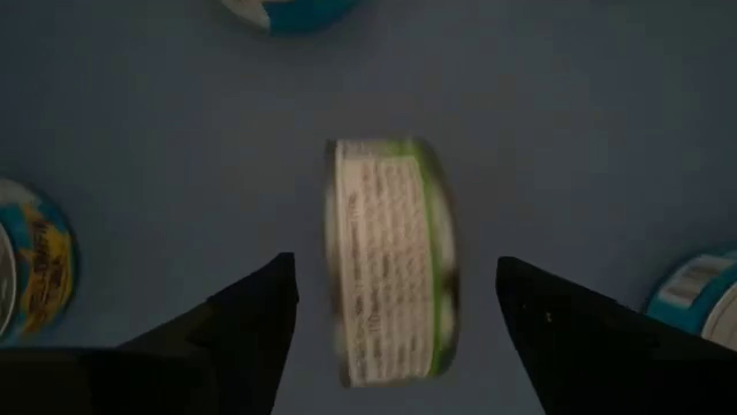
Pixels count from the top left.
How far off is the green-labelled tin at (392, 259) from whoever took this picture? 3.7 inches
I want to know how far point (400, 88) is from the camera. 6.9 inches
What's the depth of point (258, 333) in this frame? 3.0 inches
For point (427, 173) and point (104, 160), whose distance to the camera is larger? Point (104, 160)
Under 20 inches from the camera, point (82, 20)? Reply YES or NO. YES
